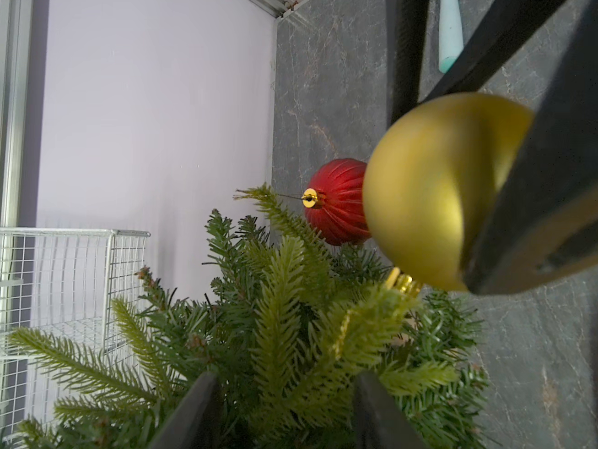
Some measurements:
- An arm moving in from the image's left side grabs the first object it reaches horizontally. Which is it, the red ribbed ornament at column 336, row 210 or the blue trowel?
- the red ribbed ornament
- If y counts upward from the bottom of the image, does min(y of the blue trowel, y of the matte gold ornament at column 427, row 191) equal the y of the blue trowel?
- no
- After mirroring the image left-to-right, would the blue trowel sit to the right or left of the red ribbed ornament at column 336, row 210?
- left
